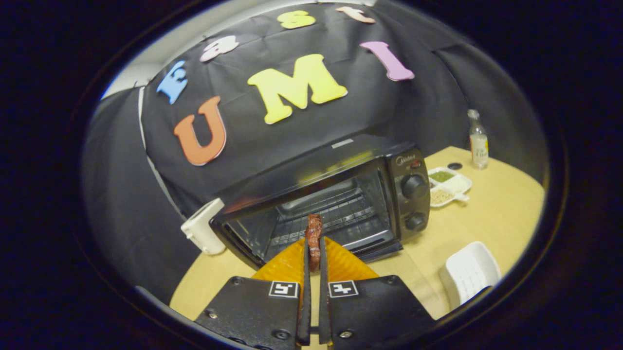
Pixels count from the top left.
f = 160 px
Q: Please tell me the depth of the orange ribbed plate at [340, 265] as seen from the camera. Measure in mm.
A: 91 mm
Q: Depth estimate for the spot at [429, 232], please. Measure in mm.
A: 233 mm
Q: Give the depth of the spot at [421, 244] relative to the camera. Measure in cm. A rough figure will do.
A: 22 cm
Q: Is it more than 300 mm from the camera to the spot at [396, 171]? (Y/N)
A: N
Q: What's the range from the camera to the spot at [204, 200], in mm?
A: 653 mm
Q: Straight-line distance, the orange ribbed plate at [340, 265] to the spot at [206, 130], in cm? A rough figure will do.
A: 80 cm
